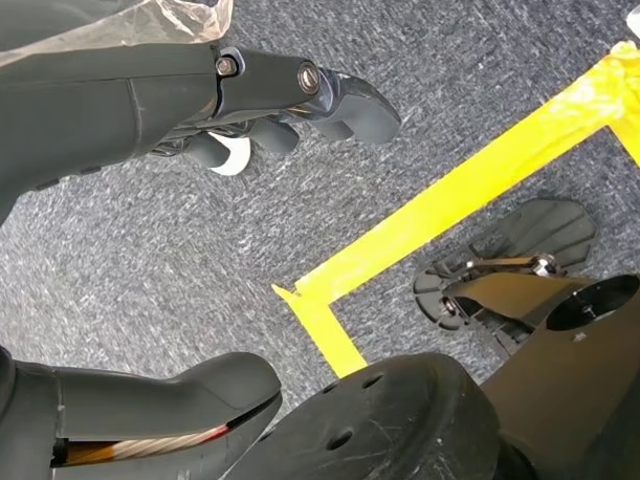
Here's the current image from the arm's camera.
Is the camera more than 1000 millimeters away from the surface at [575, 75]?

no

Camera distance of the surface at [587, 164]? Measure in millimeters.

approximately 560 millimeters

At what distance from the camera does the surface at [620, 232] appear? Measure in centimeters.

approximately 56.2 centimeters

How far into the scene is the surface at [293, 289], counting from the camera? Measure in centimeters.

approximately 75.2 centimeters

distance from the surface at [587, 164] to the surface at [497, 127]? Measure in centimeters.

approximately 11.0 centimeters

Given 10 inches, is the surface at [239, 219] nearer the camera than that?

no

